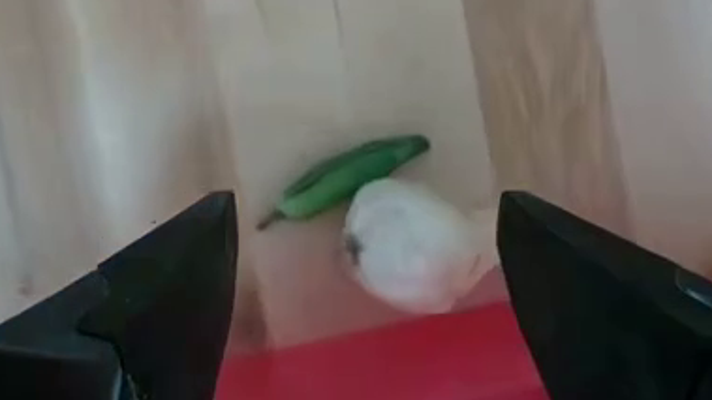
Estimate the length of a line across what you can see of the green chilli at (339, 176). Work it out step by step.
Real size ≈ 5.8 cm
Edge pixels: (267, 217), (415, 135)
Apparent size = √((415 − 267)² + (217 − 135)²) = 169 px
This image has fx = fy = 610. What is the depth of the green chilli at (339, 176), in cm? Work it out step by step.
Depth = focal length × real size ÷ apparent size = 610 × 5.8 ÷ 169 = 20.9 cm
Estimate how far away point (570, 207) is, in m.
0.21
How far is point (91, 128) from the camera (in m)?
0.21
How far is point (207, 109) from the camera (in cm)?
20.8
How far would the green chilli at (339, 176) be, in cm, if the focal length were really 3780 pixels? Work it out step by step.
Depth = focal length × real size ÷ apparent size = 3780 × 5.8 ÷ 169 = 129.7 cm
